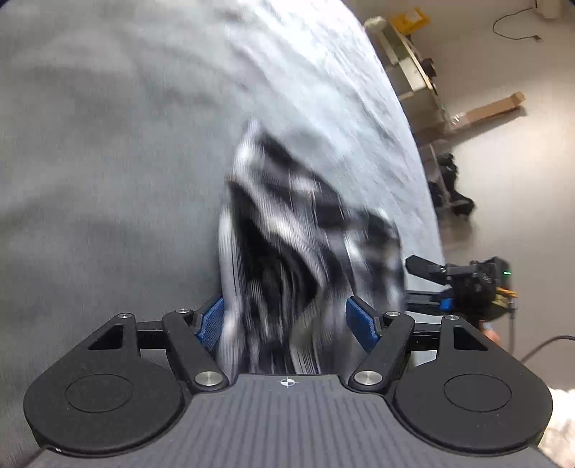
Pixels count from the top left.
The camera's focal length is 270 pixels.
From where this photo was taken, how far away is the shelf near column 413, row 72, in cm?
Approximately 131.8 centimeters.
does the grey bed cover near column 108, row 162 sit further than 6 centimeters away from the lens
Yep.
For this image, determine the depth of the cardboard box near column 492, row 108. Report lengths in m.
Approximately 1.308 meters.
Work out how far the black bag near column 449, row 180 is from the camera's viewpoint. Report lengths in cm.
Approximately 141.5 centimeters.
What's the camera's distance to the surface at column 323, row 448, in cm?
Approximately 4.2 centimeters.
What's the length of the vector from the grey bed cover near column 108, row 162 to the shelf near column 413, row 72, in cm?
Approximately 178.5 centimeters.
